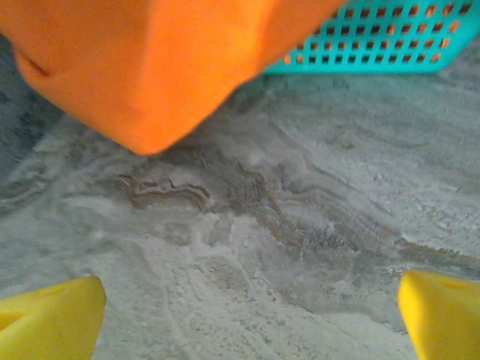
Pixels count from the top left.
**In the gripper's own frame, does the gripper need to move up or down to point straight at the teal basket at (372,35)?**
up

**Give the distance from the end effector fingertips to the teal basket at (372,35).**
21.1cm

